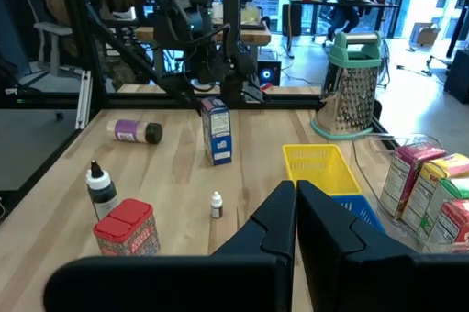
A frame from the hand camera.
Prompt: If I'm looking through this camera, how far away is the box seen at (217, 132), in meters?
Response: 0.582 meters.

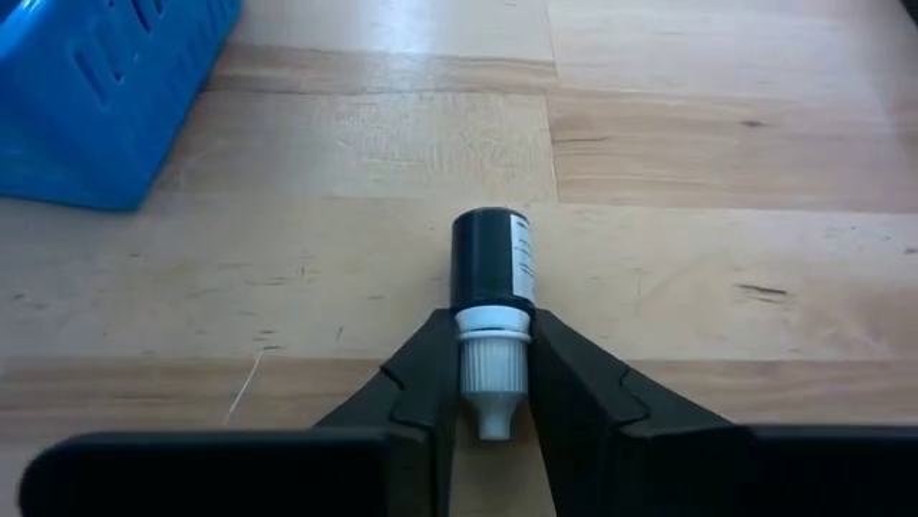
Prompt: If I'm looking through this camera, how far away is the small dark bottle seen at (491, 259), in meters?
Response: 0.098 meters.

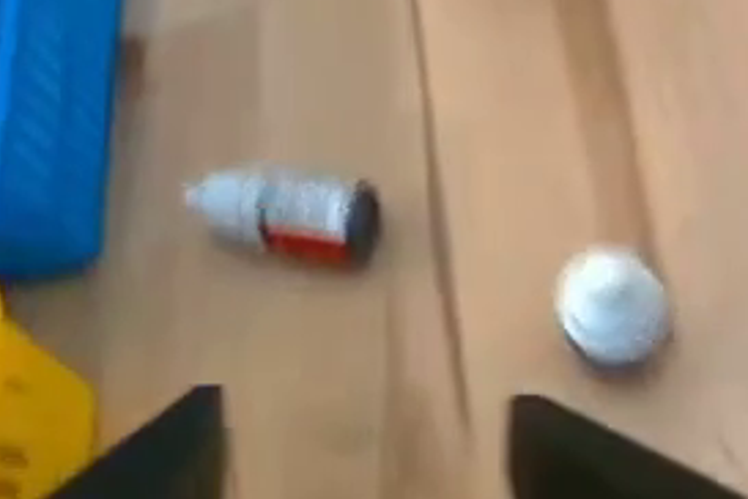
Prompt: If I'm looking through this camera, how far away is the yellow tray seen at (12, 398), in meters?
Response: 0.185 meters.

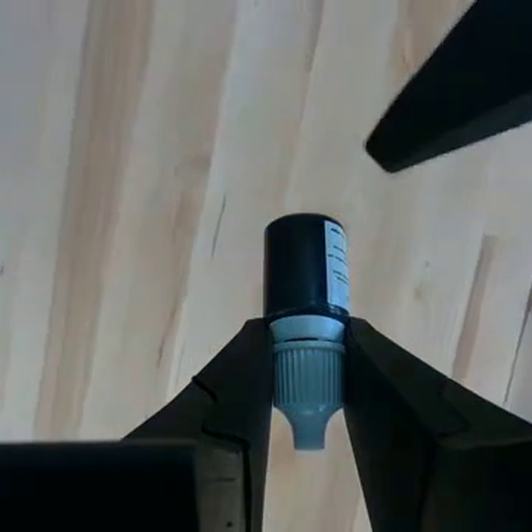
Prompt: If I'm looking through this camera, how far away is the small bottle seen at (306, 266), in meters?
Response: 0.099 meters.

